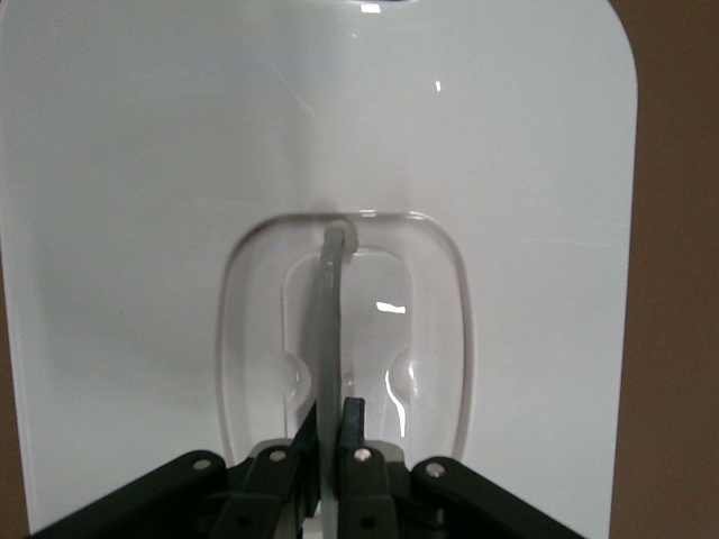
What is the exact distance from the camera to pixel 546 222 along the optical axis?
164 mm

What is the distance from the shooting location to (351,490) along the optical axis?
97mm

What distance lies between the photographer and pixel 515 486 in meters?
0.179

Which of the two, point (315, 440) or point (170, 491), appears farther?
point (315, 440)

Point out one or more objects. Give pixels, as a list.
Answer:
- clear handle [330, 302]

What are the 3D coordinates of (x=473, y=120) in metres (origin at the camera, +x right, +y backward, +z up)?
(0.040, -0.156, 0.055)

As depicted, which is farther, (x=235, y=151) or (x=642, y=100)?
(x=642, y=100)

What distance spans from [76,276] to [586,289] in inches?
7.45

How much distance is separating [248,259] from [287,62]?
2.67 inches

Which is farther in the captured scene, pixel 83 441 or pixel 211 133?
pixel 83 441

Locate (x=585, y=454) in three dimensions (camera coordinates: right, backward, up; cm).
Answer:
(9.5, -18.5, -7.7)

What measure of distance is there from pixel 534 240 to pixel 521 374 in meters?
0.052

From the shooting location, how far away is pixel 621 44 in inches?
6.40

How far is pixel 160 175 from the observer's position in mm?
148

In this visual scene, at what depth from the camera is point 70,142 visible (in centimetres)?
14.4

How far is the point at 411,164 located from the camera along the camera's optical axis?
0.493 ft

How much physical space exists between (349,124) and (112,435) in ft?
0.489

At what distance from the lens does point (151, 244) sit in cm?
15.3
